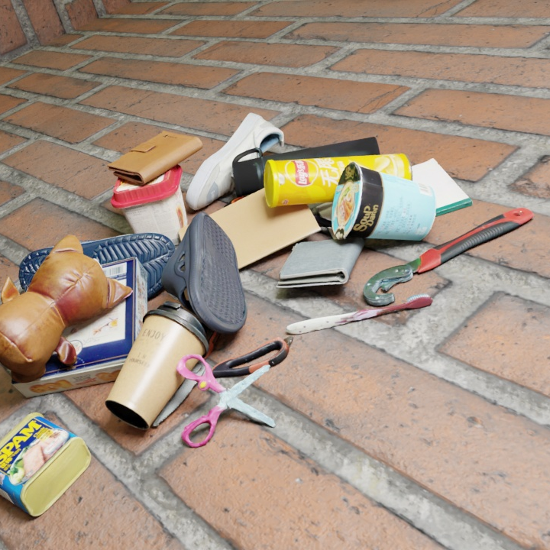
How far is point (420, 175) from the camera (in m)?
1.09
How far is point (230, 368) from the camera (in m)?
0.89
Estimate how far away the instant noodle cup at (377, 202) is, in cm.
98.5
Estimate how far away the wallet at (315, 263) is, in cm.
98.7
